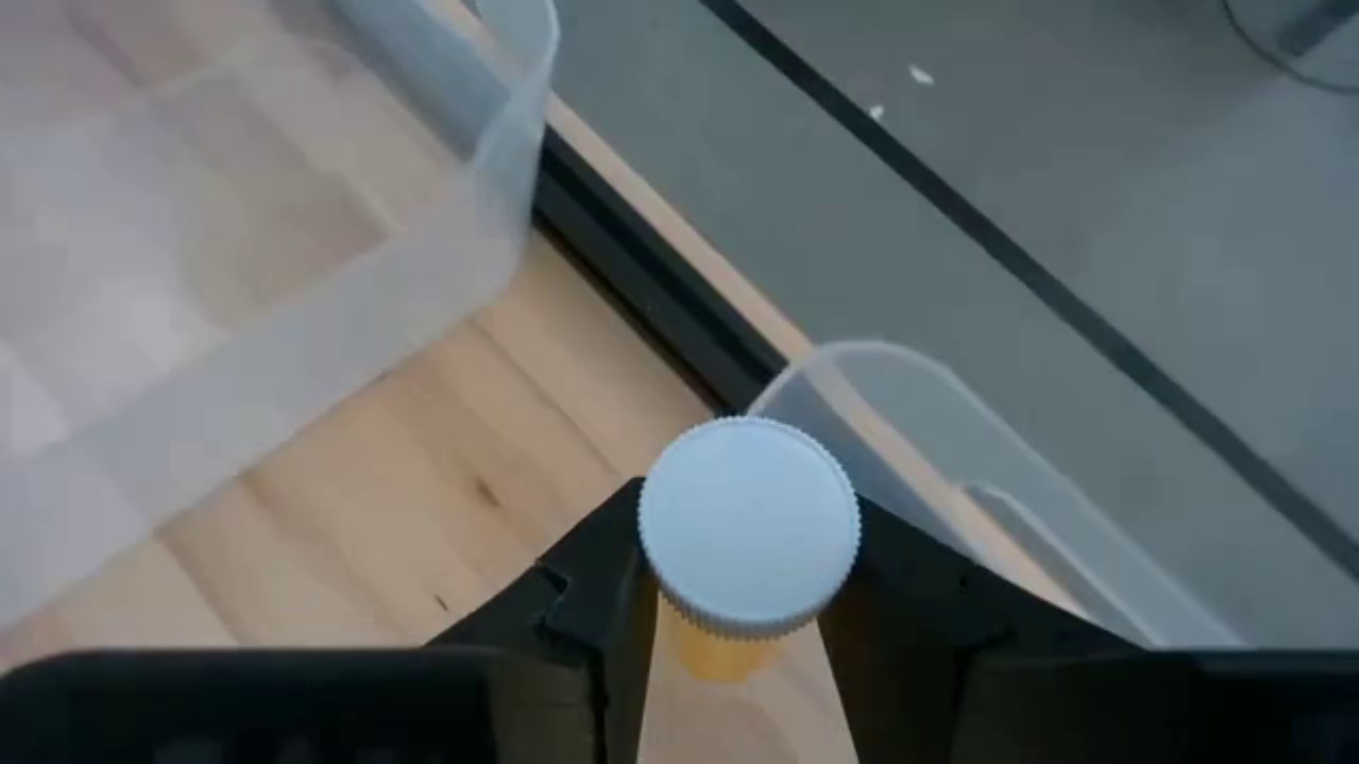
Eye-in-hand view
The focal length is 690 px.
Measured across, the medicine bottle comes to 2.5 cm.
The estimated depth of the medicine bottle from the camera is 7.7 cm.
